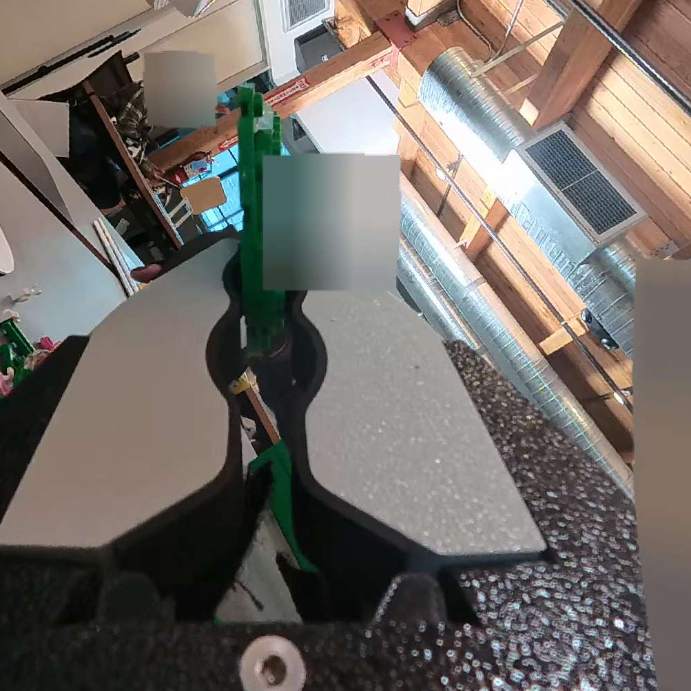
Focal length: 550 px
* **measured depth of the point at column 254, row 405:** 82.2 inches
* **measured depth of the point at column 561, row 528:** 2.9 inches
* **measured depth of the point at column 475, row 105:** 130.6 inches
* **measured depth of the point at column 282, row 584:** 22.4 inches
